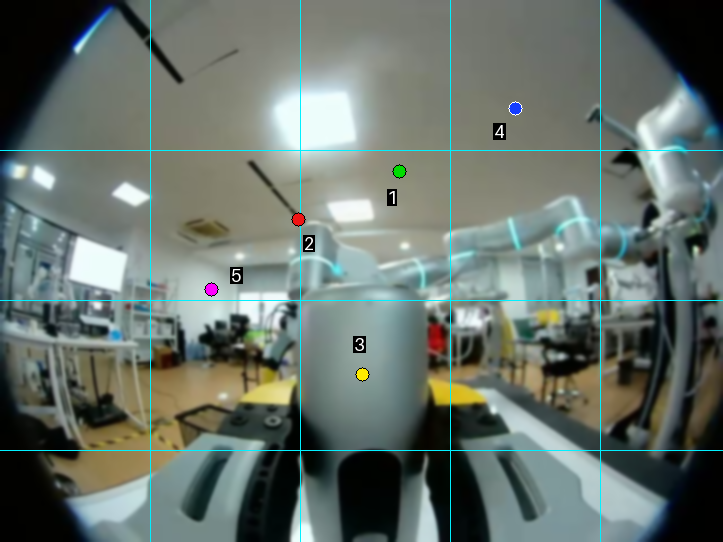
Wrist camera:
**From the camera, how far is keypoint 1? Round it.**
The distance from the camera to keypoint 1 is 2.5 m.

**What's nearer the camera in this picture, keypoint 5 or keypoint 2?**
Between keypoint 5 and keypoint 2, the lens is nearest to keypoint 2.

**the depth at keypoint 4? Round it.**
The range from the camera to keypoint 4 is 1.4 m.

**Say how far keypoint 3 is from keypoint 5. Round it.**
The distance separating keypoint 3 and keypoint 5 is roughly 5.9 m.

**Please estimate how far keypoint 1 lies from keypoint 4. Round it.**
The 3D distance between keypoint 1 and keypoint 4 comes to 1.5 m.

